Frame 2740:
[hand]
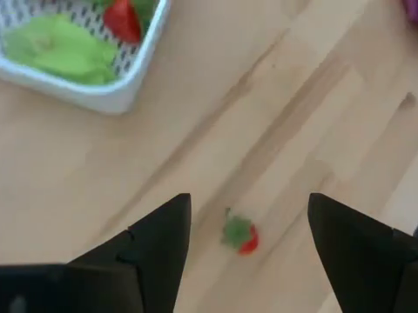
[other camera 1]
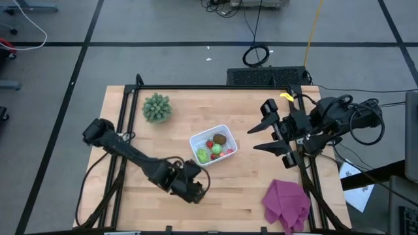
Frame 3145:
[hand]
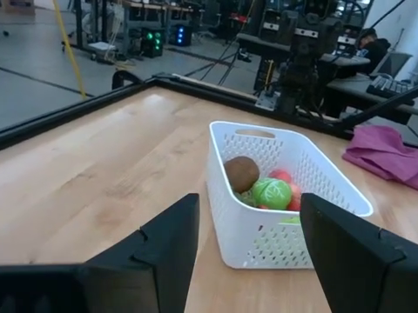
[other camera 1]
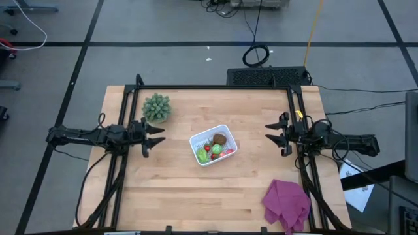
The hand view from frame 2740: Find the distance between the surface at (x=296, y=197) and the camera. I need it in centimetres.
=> about 24.5 centimetres
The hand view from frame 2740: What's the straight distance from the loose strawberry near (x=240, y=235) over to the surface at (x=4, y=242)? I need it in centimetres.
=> about 17.2 centimetres
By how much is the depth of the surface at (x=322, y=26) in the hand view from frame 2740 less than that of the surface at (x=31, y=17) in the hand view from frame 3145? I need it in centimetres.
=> 406.7 centimetres
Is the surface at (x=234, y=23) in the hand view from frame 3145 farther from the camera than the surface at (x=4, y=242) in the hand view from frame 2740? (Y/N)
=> Y
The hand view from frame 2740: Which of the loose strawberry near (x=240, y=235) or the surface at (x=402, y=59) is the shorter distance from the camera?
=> the loose strawberry near (x=240, y=235)
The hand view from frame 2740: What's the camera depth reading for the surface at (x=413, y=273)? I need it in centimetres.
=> about 5.2 centimetres
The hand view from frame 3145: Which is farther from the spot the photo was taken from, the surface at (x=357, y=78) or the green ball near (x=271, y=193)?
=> the surface at (x=357, y=78)
